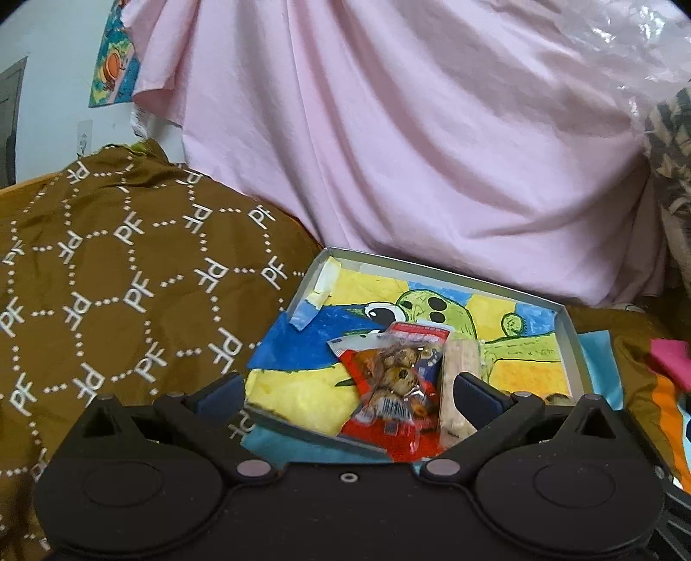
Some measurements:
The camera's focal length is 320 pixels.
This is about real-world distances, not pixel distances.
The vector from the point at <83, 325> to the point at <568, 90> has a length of sixty-seven centimetres.
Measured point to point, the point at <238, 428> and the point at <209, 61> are forty-eight centimetres apart.
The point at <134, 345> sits twenty-four centimetres from the camera.
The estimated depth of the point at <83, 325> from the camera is twenty-two centimetres.
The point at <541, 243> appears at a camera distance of forty-two centimetres.
